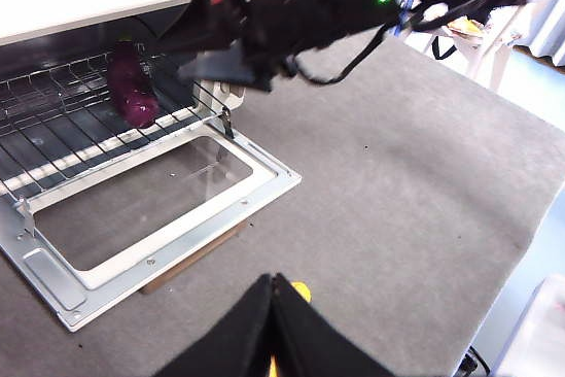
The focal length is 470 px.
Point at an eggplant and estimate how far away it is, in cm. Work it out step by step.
Location: (132, 92)
Edge pixels: (110, 94), (148, 78)
Span in pixels = √((148 − 110)² + (94 − 78)²) = 41 px
Real span ≈ 4.7 cm
Depth = focal length × real span / span in pixels = 470 × 4.7 / 41 = 53.9 cm
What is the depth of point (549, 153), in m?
0.786
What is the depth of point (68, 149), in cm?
51.9
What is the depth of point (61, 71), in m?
0.609
